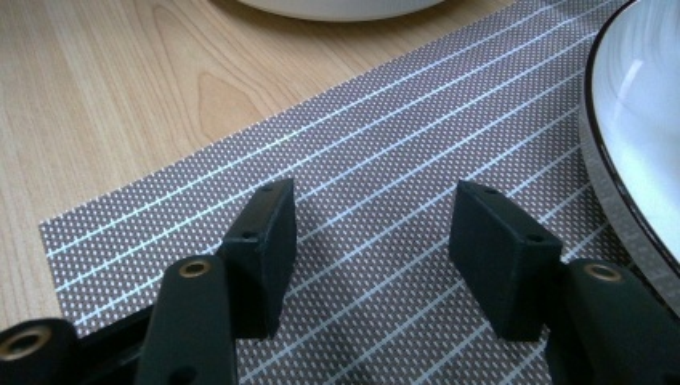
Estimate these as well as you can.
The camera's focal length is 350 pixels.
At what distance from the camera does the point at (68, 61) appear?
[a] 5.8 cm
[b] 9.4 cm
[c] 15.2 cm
c
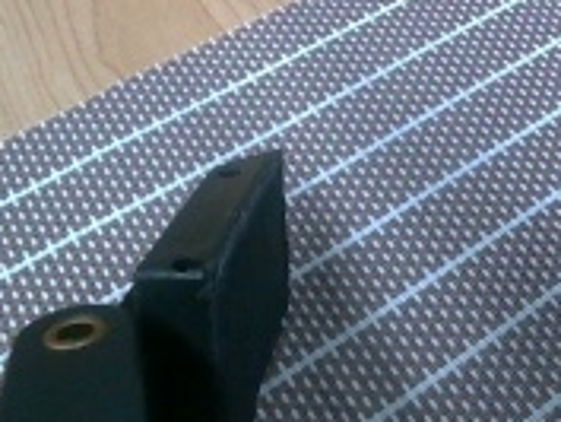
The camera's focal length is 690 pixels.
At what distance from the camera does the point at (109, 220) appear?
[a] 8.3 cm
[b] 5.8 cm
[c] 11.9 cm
c
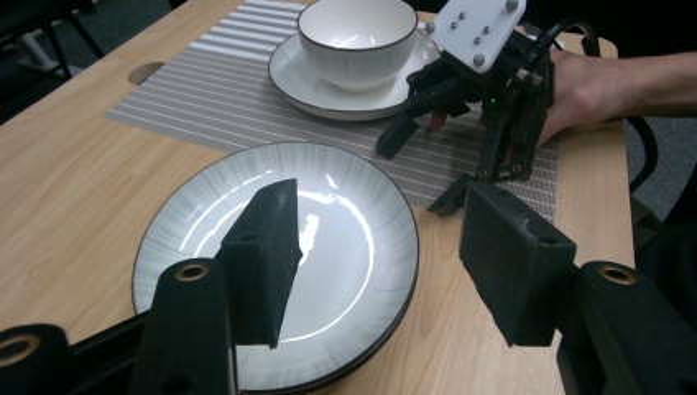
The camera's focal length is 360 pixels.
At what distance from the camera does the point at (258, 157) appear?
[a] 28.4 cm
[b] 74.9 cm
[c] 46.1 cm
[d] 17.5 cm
a
